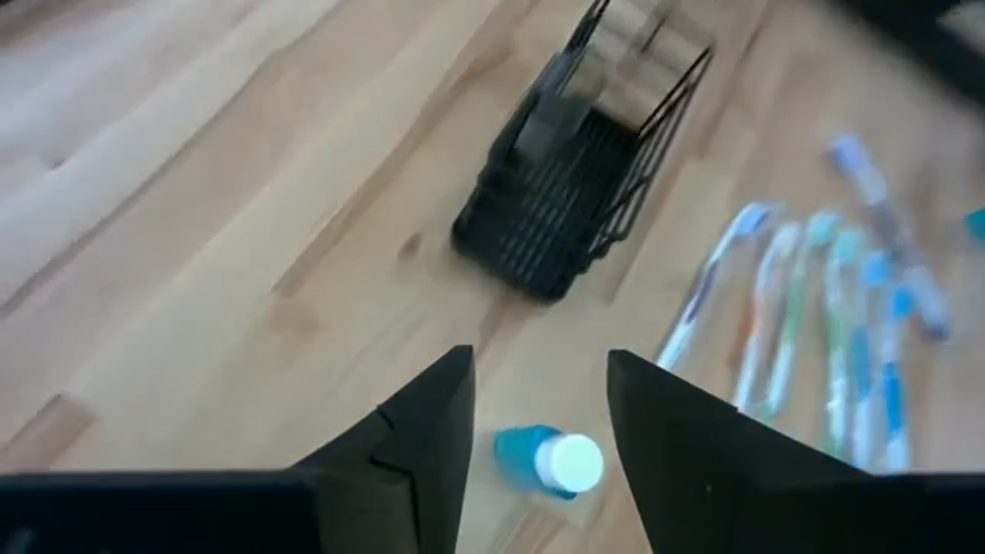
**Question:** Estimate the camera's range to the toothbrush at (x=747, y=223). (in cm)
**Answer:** Approx. 37.5 cm

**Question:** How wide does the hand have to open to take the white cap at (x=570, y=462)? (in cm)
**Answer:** Approx. 2.8 cm

